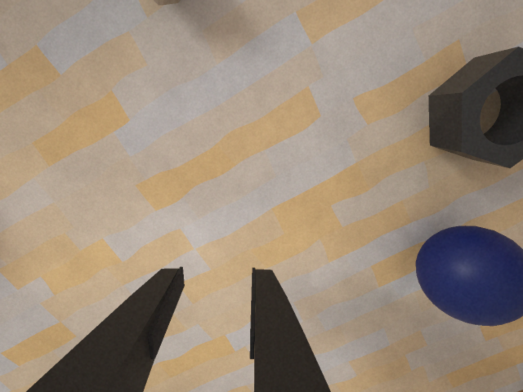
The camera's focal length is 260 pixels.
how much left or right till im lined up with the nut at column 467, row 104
Just about 93 mm right.
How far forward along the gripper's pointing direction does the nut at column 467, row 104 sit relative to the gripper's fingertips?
Close to 14 mm.
